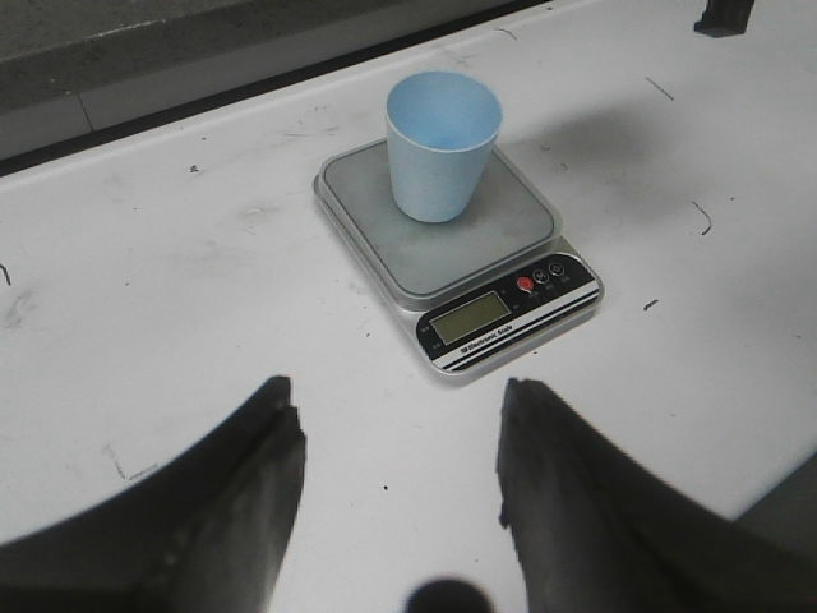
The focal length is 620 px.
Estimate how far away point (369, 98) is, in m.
0.578
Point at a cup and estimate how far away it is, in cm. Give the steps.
Position in the image: (443, 115)
Opposite edges: (444, 72), (444, 221)
Apparent span = 221 - 72 = 149 px
Actual span ≈ 9.9 cm
Distance = focal length · actual span / apparent span = 620 · 9.9 / 149 = 41.2 cm
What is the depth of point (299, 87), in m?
0.579
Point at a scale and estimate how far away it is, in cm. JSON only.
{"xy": [480, 286], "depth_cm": 43.6}
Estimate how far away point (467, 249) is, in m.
0.438
